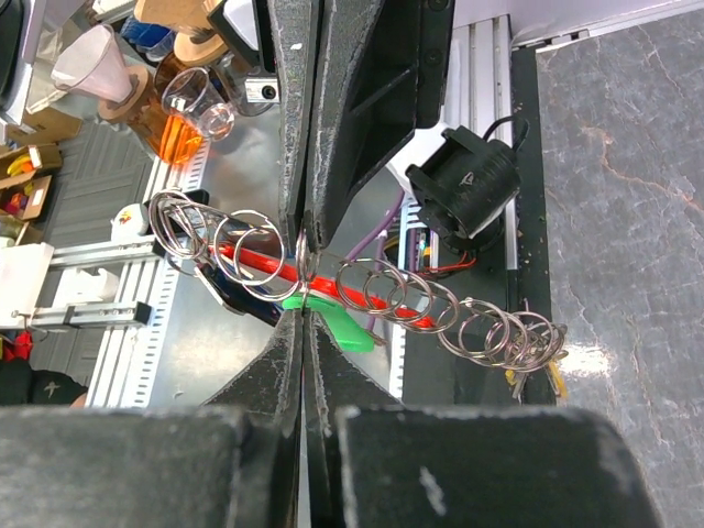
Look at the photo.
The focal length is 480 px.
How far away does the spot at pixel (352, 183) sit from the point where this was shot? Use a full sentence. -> The scene depth at the spot at pixel (352, 183) is 151 mm.
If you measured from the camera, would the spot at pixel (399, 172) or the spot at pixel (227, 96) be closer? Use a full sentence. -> Between the spot at pixel (399, 172) and the spot at pixel (227, 96), the one that comes first in depth is the spot at pixel (399, 172).
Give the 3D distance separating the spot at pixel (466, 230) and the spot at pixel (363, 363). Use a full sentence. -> The Euclidean distance from the spot at pixel (466, 230) to the spot at pixel (363, 363) measures 195 mm.
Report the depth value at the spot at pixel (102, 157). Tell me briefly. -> The spot at pixel (102, 157) sits 2342 mm from the camera.
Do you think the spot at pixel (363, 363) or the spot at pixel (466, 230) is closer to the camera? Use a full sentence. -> Comparing the spot at pixel (363, 363) and the spot at pixel (466, 230), the smaller distance from the camera belongs to the spot at pixel (466, 230).
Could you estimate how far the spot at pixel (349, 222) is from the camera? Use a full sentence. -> Seen from the camera, the spot at pixel (349, 222) lies at a depth of 611 mm.
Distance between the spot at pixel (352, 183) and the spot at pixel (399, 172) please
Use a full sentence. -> Measured point to point, the spot at pixel (352, 183) and the spot at pixel (399, 172) are 431 mm apart.
